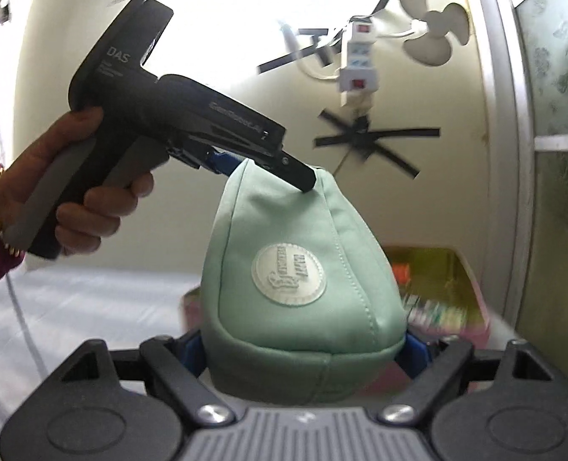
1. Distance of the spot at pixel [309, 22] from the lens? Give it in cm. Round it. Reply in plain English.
The spot at pixel [309, 22] appears at a camera distance of 49 centimetres.
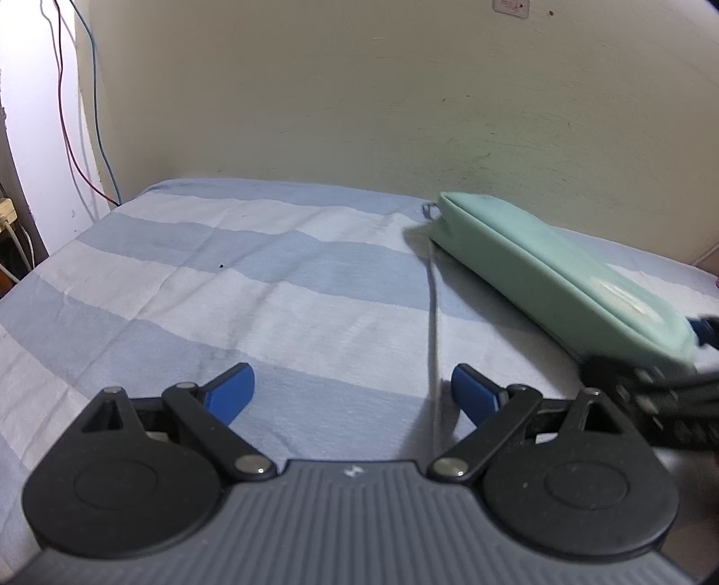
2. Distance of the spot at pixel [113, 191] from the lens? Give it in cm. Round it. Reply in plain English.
The spot at pixel [113, 191] appears at a camera distance of 35 centimetres.
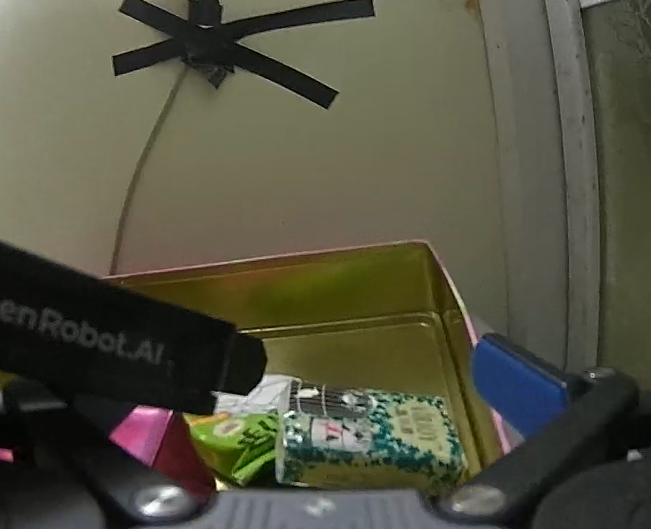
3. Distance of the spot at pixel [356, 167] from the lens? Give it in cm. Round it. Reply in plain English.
The spot at pixel [356, 167] appears at a camera distance of 45 centimetres.
